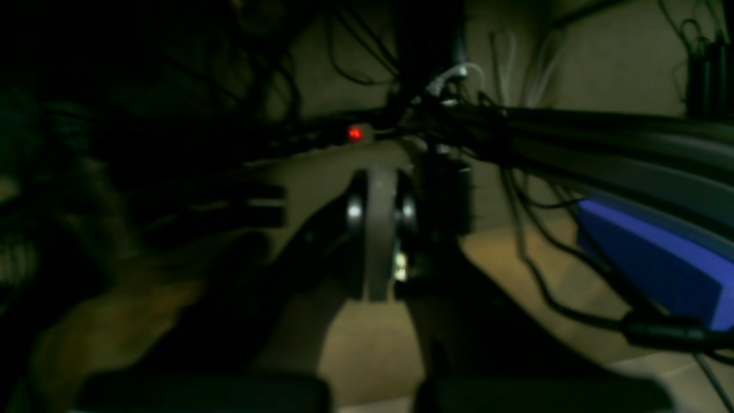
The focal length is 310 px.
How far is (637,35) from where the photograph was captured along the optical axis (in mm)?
462

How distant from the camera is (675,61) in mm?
476

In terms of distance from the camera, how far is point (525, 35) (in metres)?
0.456
